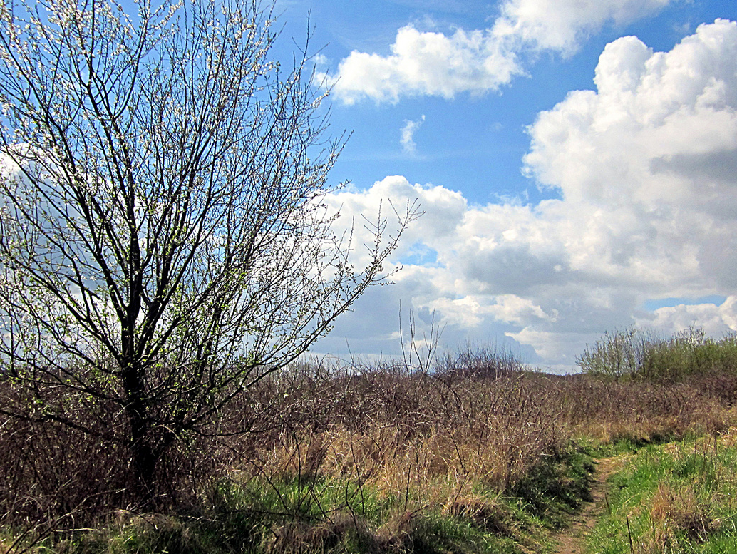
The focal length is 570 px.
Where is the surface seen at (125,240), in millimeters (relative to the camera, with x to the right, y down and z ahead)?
(-2283, -339, 5392)

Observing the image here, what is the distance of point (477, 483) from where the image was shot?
8.13 m

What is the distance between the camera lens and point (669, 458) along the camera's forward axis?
985cm

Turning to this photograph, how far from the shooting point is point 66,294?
5248 mm

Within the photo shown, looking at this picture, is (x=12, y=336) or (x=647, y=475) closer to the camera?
(x=12, y=336)

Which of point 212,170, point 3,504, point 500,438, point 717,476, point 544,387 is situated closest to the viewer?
point 3,504

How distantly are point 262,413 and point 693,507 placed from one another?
491 centimetres

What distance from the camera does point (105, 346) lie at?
5.35 metres

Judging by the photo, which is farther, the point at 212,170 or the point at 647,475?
the point at 647,475

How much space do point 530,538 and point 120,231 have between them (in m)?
5.96

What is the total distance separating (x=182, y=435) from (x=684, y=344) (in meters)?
36.0

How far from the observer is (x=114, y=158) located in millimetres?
5469

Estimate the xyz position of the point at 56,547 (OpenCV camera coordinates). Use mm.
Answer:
(-2438, 2122, 4480)

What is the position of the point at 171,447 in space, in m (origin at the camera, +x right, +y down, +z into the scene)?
(-1.94, 1.68, 5.63)

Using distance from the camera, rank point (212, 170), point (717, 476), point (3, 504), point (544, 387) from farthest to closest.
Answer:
point (544, 387), point (717, 476), point (212, 170), point (3, 504)

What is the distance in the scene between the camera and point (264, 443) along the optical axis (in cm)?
742

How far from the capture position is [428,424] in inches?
377

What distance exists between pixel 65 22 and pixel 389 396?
25.9 feet

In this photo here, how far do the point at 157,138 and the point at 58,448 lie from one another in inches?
121

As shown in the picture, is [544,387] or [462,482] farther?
[544,387]

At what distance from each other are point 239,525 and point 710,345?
1400 inches

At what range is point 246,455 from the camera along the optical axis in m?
6.50

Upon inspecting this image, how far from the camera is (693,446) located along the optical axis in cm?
1118
